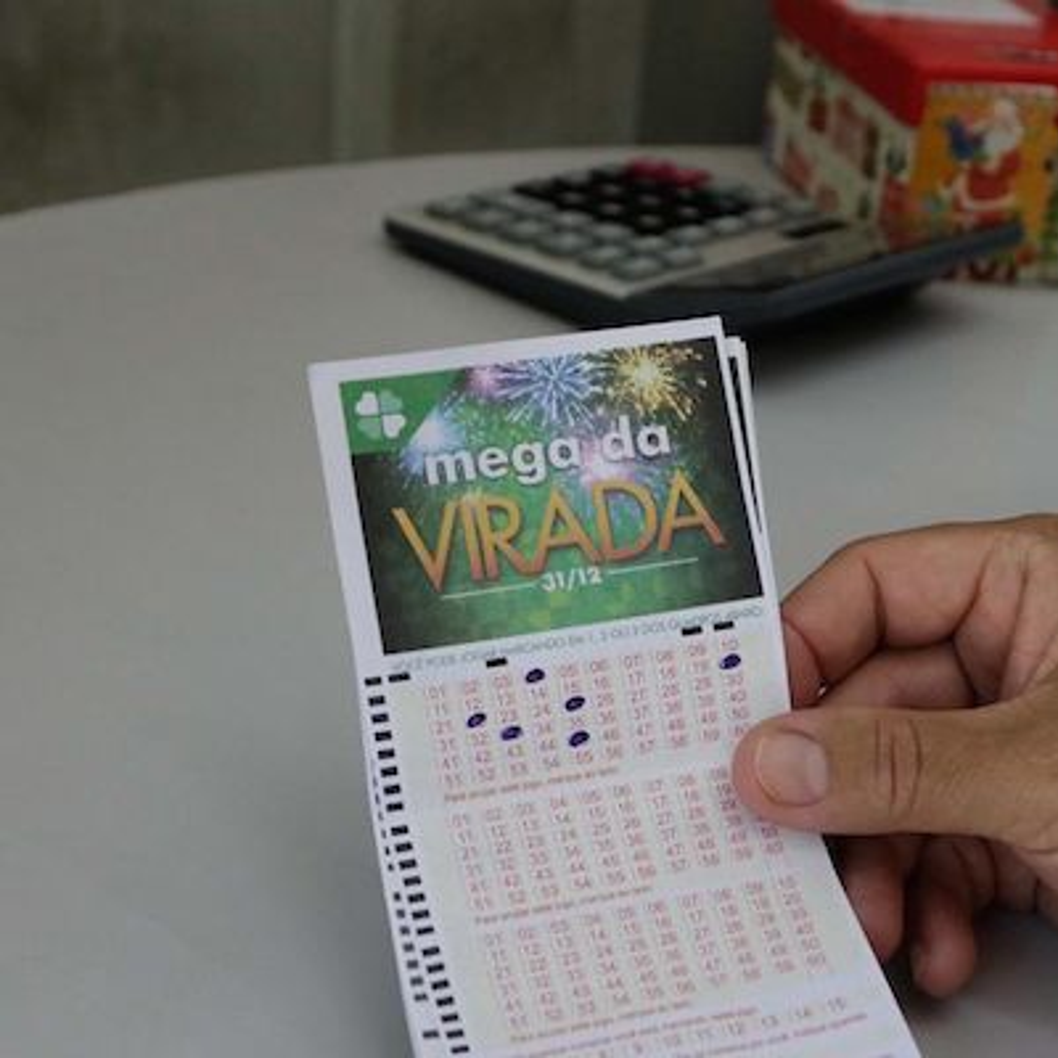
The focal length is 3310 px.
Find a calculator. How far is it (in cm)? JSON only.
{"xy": [673, 244], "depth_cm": 96.9}
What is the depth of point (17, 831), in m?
0.69
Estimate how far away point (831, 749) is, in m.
0.65
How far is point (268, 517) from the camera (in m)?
0.83
